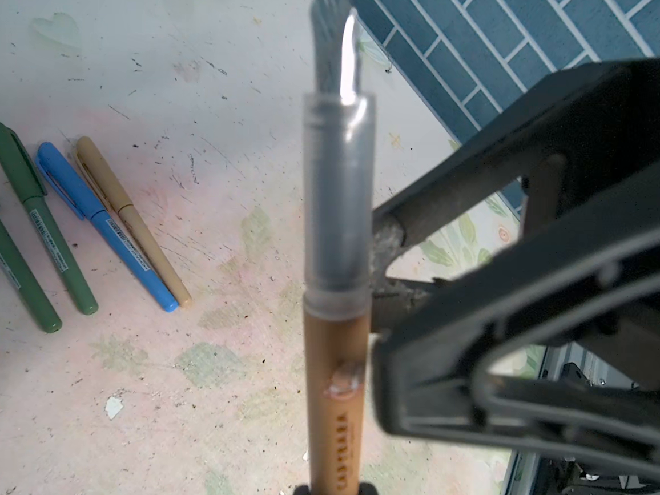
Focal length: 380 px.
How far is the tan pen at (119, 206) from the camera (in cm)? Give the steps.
Physical span ≈ 13.8 cm
Edge pixels: (77, 142), (186, 306)
Span in the image = √((186 − 77)² + (306 − 142)²) = 197 px
Distance from the camera = focal length × physical span ÷ span in the image = 380 × 13.8 ÷ 197 = 26.6 cm
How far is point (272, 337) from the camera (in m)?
0.316
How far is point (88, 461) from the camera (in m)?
0.228
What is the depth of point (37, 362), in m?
0.233
